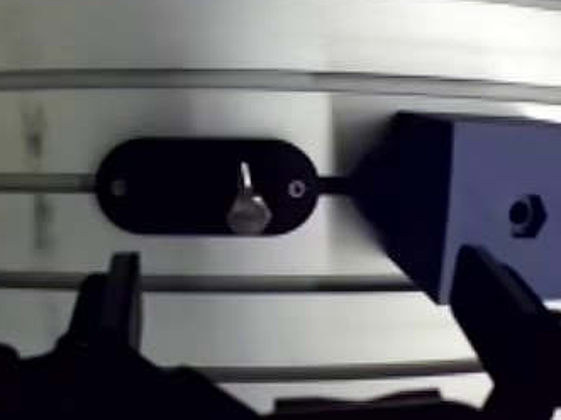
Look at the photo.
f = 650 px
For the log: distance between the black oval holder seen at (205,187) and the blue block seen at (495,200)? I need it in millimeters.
about 128mm
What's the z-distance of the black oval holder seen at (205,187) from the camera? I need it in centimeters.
about 29.4cm
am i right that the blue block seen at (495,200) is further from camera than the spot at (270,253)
no
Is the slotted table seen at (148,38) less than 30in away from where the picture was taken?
yes
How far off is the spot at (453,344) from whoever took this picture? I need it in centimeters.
about 34.5cm
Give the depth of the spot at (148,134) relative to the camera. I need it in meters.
about 0.300m
